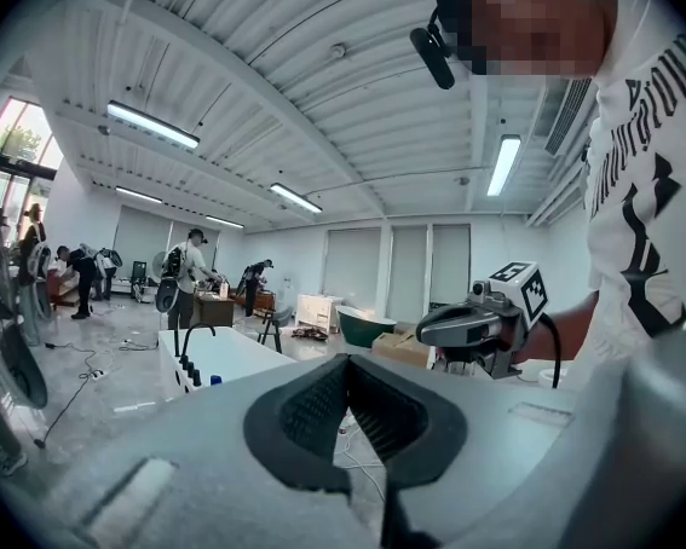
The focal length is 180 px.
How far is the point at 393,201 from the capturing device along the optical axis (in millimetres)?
3541

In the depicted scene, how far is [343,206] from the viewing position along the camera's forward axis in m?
4.03

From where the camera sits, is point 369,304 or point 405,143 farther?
point 369,304

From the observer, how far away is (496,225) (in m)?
2.94

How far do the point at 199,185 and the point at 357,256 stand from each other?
4.07 metres

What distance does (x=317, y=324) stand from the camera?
4213mm

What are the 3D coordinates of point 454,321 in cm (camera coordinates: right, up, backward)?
(14.7, -6.2, -21.7)

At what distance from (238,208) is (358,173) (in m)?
3.74

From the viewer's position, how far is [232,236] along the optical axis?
16.587ft

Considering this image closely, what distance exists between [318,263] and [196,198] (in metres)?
3.71

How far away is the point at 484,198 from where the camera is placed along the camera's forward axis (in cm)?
270.5

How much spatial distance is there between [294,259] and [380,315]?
2831mm

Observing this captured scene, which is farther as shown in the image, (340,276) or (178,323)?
(340,276)

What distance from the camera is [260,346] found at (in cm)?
151.2

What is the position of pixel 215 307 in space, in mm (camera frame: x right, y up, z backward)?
(-1787, -479, -2270)

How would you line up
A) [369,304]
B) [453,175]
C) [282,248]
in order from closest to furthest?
[453,175]
[369,304]
[282,248]

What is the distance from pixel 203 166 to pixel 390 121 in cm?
287.8

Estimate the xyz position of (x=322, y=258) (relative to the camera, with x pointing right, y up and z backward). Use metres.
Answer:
(-0.534, 0.425, -4.712)

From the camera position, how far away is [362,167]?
98.78 inches

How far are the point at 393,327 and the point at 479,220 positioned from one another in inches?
108.23

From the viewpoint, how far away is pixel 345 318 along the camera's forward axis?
3657 mm

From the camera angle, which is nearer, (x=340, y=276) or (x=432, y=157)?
(x=432, y=157)

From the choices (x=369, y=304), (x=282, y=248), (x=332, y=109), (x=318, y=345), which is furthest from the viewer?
(x=282, y=248)
